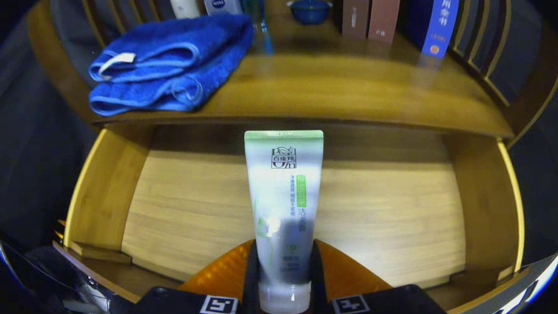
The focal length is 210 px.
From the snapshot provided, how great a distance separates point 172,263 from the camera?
22.5 cm

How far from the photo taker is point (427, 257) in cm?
18.8

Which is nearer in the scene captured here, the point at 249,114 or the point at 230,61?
the point at 249,114

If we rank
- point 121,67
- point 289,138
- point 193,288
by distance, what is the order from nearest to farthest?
1. point 193,288
2. point 289,138
3. point 121,67

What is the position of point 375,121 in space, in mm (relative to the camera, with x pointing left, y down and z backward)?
(-77, -33, -158)

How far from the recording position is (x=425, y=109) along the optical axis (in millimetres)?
160

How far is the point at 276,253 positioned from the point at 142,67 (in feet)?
0.744

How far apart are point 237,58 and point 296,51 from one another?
2.86 inches

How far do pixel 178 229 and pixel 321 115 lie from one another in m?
0.240

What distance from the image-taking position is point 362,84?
0.612ft

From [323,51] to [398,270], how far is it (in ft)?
1.038

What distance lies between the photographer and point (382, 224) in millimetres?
223

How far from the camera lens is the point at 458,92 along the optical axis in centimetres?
17.2

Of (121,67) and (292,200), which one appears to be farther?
(121,67)

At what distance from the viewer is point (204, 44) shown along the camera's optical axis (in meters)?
0.162

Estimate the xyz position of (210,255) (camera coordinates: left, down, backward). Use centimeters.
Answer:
(8.5, 13.8, -22.8)

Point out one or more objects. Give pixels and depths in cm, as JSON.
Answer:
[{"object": "folded blue towel", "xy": [167, 71], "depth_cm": 16.6}, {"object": "blue lidded bowl", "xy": [310, 8], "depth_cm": 24.6}, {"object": "pulled-out wooden drawer", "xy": [177, 203], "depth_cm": 26.9}, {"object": "wooden countertop", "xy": [347, 90], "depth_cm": 18.2}]

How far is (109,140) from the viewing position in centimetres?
22.5
